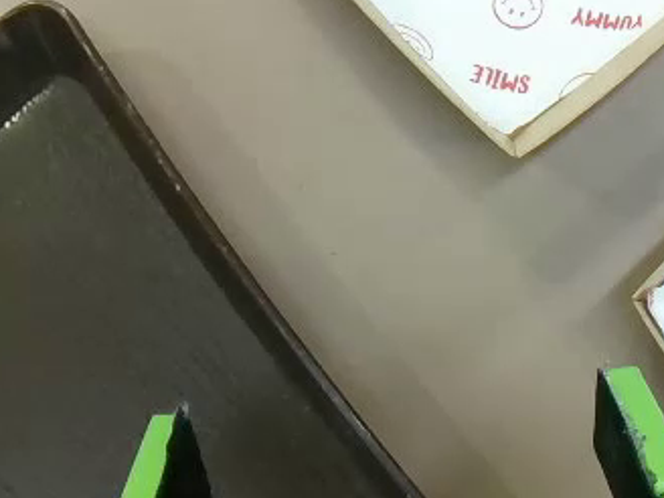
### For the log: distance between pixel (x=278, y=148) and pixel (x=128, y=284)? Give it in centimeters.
7.4

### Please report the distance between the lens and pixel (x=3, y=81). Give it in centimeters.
27.7

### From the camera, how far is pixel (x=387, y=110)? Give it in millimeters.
251

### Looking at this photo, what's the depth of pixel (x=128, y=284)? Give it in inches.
10.4

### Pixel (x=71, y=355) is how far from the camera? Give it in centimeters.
26.7

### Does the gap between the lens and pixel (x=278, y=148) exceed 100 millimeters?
yes

